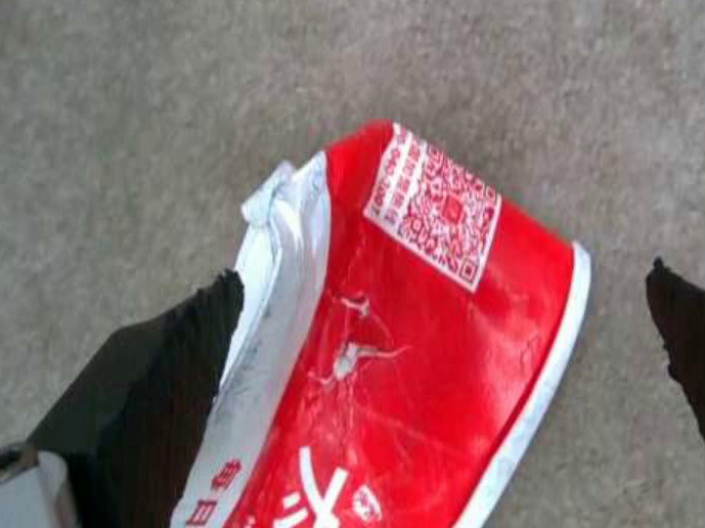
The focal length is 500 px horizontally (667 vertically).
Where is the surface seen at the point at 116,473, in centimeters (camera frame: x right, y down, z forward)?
(-3.5, 2.3, 7.7)

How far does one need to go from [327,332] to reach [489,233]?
52 millimetres

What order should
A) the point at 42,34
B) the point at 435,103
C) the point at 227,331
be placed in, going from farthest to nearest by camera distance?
the point at 42,34 > the point at 435,103 > the point at 227,331

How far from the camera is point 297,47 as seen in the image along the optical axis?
17.4cm

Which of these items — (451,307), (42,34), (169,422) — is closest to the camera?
(169,422)

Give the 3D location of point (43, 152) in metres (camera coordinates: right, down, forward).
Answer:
(-0.108, -0.029, 0.189)

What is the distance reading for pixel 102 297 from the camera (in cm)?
18.4

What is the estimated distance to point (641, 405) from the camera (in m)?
0.152

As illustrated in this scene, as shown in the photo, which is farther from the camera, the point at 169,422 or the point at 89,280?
the point at 89,280

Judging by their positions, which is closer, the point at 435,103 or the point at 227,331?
the point at 227,331

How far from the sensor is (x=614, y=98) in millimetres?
156

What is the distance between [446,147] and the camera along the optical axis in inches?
6.47

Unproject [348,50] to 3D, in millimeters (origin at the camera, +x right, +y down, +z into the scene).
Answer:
(-1, -54, 171)

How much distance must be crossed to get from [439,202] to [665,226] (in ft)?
0.253

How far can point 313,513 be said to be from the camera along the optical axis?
0.148 meters

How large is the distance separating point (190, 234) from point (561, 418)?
0.134 m

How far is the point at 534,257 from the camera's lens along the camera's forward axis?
144 mm

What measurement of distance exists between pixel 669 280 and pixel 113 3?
0.618ft

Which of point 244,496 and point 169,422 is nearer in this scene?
point 169,422

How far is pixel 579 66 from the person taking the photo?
0.517 ft

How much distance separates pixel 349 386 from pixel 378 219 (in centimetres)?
3.8

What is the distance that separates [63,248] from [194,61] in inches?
2.67

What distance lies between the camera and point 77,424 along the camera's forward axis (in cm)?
7.8
